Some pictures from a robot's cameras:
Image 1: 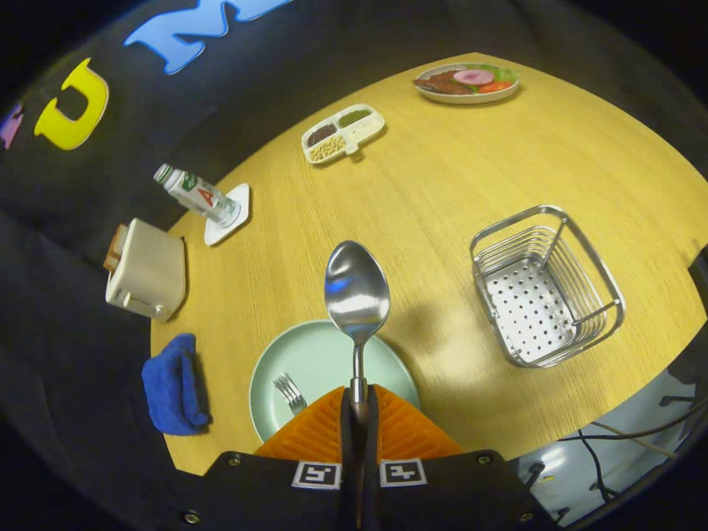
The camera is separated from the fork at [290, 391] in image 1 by 0.274 m.
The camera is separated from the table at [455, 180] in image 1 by 0.318 m.
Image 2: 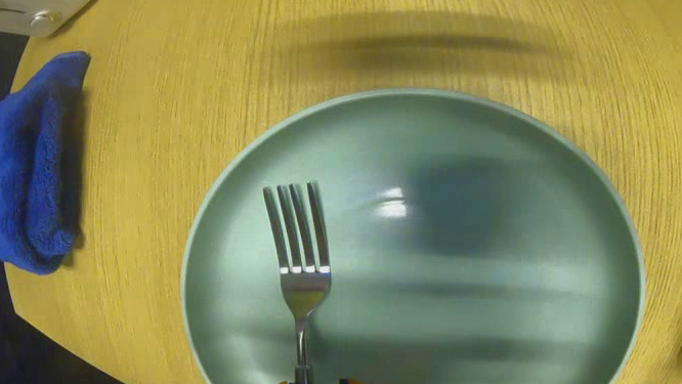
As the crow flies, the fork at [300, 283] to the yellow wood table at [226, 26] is 0.170 m.
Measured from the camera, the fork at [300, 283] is 0.148 m away.
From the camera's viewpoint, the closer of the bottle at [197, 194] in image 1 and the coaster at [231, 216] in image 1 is the bottle.
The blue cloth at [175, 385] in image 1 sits 0.306 m from the camera.
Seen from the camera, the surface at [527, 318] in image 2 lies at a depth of 0.124 m.
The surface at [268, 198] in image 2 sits 0.147 m from the camera.
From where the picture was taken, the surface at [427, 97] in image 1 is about 0.432 m away.
